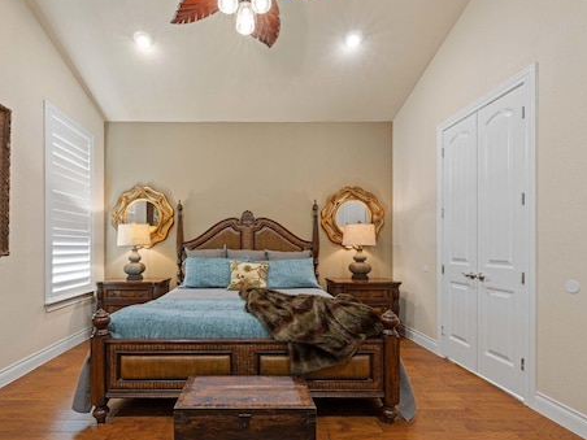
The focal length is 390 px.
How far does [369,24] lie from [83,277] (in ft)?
12.9

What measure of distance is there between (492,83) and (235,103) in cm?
264

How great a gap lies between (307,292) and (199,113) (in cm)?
259

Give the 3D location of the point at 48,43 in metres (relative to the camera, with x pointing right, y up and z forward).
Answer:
(-2.29, 1.65, 3.46)

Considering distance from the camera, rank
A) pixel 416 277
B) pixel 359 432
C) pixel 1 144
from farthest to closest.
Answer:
pixel 416 277 → pixel 1 144 → pixel 359 432

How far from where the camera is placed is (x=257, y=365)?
2.38 meters

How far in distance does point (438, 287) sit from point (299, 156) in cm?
227

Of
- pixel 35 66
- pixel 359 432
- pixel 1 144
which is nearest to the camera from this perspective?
pixel 359 432

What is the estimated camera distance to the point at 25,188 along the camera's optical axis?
3.07 metres

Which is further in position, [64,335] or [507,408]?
[64,335]

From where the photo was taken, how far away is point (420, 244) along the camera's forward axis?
4.47 metres

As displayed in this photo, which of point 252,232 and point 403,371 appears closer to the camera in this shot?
point 403,371

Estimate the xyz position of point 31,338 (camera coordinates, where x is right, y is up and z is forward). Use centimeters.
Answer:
(-229, -103, 310)

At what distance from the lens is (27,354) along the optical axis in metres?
3.03

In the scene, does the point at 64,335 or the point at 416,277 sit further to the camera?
the point at 416,277

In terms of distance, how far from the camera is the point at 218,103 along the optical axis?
4.62m

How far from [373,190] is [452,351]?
2183 millimetres

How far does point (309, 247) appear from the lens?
4.89 metres

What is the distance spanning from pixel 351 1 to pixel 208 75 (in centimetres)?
159

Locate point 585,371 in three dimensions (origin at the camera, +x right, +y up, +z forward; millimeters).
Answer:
(1675, -889, 2425)

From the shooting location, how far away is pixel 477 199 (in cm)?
349

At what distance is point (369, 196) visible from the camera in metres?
5.12

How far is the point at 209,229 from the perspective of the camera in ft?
15.8
